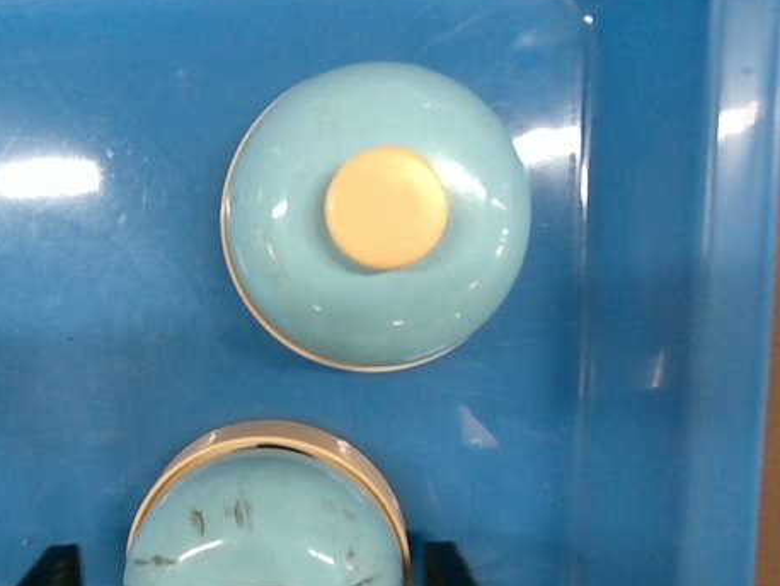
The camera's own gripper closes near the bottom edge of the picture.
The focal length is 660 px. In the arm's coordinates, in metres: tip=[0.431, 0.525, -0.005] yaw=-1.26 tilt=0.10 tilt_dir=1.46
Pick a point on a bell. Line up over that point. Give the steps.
Bell: at (266, 566)
Spot straight below the gripper: (252, 561)
Gap right in the image ≈ 0.010 m
Gap up in the image ≈ 0.019 m
Image right, in the arm's axes = (cos(yaw), sin(yaw)) = (cos(-1.26), sin(-1.26)) = (0.306, -0.952)
Image up, in the arm's axes = (-sin(yaw), cos(yaw)) = (0.952, 0.306)
Move = gap right · image right + gap up · image up = 0.010 · (0.306, -0.952) + 0.019 · (0.952, 0.306) = (0.021, -0.004) m
Goal = tip + move = (0.431, 0.525) + (0.021, -0.004) = (0.452, 0.521) m
Length of the move = √(0.021² + (-0.004)²) = 0.021 m
Already lined up (within 0.02 m)? 0.021 ≥ 0.02, so no
